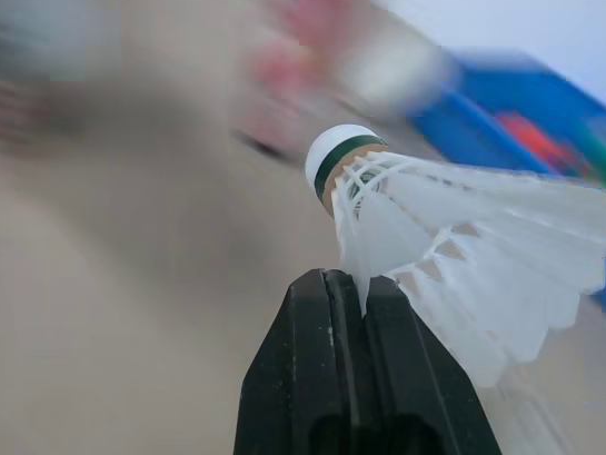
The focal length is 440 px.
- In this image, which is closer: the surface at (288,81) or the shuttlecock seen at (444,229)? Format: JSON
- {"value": "shuttlecock seen at (444,229)"}
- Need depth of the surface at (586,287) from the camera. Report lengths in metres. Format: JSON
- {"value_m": 0.119}
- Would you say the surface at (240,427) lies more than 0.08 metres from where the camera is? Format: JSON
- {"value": false}
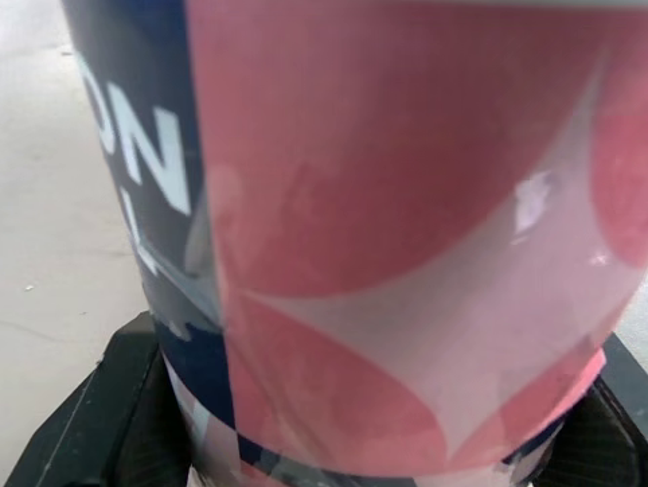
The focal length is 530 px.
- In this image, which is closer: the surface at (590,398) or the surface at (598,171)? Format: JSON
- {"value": "surface at (598,171)"}
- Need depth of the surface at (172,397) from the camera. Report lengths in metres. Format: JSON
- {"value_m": 0.070}
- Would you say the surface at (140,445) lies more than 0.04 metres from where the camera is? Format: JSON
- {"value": true}
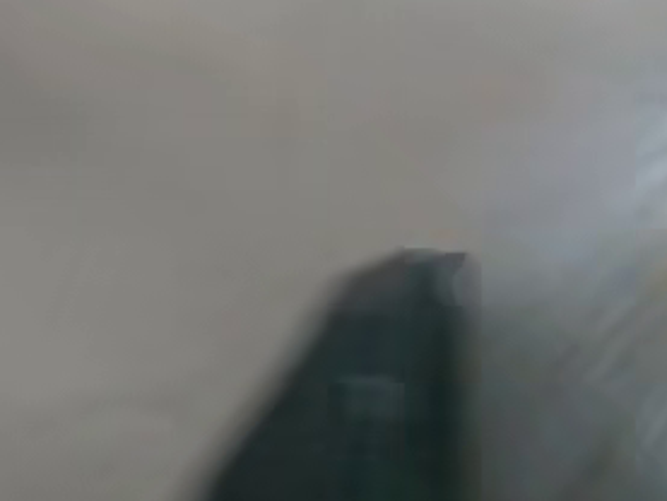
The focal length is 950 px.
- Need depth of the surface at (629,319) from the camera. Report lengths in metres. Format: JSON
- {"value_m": 0.098}
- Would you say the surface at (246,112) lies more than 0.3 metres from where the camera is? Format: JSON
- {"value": false}
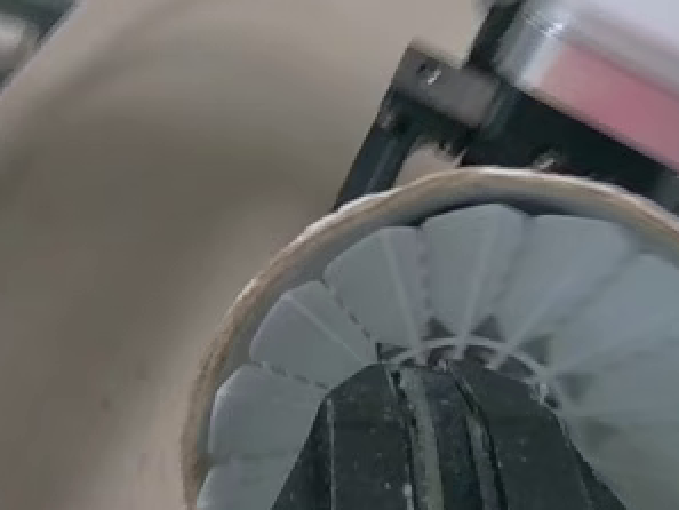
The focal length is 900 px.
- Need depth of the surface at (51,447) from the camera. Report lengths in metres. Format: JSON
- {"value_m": 0.211}
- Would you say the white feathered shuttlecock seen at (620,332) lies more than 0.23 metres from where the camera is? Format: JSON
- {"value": false}
